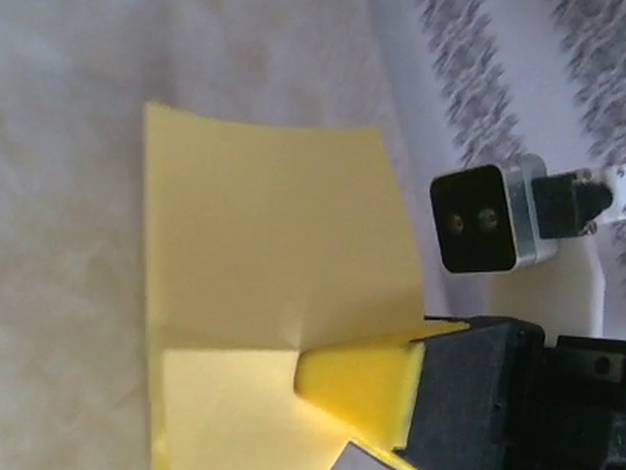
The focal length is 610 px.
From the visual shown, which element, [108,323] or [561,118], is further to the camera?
[561,118]

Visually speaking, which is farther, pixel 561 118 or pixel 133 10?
pixel 561 118

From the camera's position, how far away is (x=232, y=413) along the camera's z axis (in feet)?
0.59

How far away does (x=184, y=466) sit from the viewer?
169mm

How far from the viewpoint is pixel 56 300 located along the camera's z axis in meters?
0.24

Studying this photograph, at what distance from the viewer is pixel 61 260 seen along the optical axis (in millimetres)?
247

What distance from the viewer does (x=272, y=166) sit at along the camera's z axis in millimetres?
230

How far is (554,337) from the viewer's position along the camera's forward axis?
229mm

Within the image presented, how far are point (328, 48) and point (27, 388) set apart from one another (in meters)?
0.44

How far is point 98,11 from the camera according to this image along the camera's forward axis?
12.27 inches

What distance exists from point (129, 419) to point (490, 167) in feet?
0.59

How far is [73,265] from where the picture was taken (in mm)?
252

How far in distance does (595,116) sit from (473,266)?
1.702 ft

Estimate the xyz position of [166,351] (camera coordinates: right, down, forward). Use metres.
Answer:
(-0.044, 0.035, 0.178)

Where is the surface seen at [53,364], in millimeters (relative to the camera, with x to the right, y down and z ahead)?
(-103, 51, 229)

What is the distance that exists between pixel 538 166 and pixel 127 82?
0.20 metres

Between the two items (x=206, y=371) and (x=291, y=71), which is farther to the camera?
(x=291, y=71)

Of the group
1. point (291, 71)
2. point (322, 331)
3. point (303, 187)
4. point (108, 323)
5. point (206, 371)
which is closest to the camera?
point (206, 371)

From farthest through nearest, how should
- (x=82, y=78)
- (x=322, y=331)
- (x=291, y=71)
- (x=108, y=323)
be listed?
(x=291, y=71) > (x=82, y=78) > (x=108, y=323) > (x=322, y=331)

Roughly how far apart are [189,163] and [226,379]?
0.08 m

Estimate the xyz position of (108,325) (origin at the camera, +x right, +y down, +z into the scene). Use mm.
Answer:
(-90, 40, 259)

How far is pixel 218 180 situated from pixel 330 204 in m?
0.04

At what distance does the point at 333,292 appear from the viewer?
0.697ft
